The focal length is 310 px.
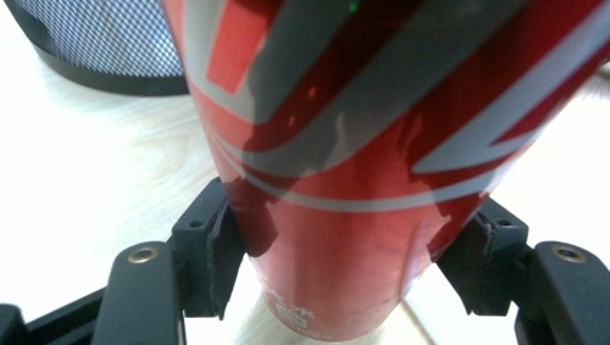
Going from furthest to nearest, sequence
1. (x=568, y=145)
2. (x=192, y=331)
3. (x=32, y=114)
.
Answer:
1. (x=568, y=145)
2. (x=32, y=114)
3. (x=192, y=331)

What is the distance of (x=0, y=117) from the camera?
186mm

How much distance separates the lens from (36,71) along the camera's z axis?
0.713ft

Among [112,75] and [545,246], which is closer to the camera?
[545,246]

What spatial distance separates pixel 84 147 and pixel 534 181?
0.293 metres

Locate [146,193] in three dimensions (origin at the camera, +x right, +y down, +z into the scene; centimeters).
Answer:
(-8.5, 1.1, 16.7)

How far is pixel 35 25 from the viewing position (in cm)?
19.1

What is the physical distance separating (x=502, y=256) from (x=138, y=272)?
0.078 m

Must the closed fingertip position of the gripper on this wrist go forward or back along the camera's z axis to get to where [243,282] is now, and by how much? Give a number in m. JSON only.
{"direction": "forward", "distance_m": 0.029}

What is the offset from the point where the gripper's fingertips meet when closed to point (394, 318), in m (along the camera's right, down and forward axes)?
(0.031, 0.059, 0.029)

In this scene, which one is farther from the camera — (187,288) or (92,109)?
(92,109)

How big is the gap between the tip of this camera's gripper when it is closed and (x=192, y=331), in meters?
0.072

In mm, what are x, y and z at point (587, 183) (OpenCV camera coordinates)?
(205, 8, 225)

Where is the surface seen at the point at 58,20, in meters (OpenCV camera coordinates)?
(-0.143, -0.088, 0.180)

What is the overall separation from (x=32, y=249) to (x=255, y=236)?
0.132 meters

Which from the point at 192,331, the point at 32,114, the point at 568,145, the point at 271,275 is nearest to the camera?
the point at 271,275

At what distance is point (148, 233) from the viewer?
5.98 inches

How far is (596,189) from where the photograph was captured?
0.223m

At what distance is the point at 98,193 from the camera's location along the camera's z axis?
0.162 meters

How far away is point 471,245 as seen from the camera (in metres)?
0.078

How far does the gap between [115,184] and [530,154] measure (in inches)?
11.19

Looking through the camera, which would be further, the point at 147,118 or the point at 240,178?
the point at 147,118

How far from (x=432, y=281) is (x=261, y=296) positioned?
0.282 ft

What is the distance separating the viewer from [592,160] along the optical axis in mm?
245

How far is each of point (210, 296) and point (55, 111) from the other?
19.6 centimetres

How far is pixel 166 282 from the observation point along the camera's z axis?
0.057m

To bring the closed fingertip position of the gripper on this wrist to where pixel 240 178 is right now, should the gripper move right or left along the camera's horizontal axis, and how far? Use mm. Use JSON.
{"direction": "left", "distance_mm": 21}
